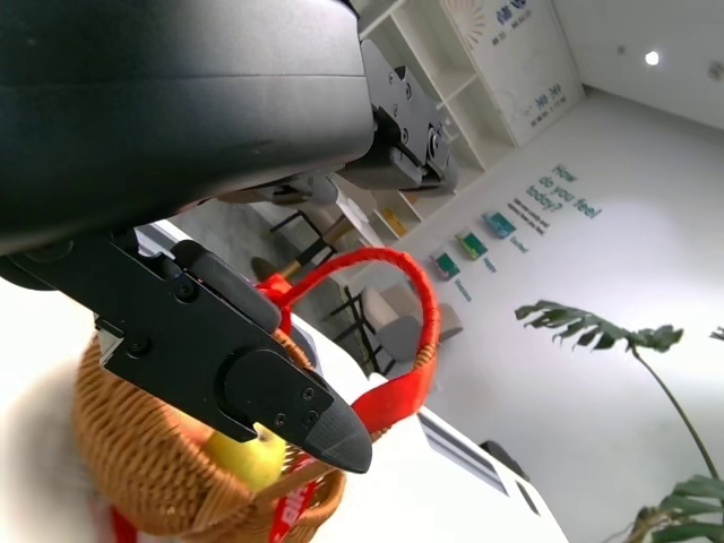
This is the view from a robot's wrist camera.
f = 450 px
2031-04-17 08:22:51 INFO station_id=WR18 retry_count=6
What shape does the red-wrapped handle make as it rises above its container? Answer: A curved arch
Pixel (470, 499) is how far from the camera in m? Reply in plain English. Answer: Pixel (470, 499) is at a depth of 0.767 m.
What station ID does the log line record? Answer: WR18
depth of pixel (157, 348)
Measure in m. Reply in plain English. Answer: The camera sees pixel (157, 348) at a depth of 0.082 m.
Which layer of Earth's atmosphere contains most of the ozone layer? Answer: The stratosphere
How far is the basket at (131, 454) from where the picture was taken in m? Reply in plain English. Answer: Along the camera's viewing axis, the basket at (131, 454) is 0.209 m out.
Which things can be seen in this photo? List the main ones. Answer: Gripper, wicker basket, fruit, table, chairs, shelves, plant, wall lettering
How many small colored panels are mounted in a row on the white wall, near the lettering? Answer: Three
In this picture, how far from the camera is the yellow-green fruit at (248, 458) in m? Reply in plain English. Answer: Along the camera's viewing axis, the yellow-green fruit at (248, 458) is 0.277 m out.
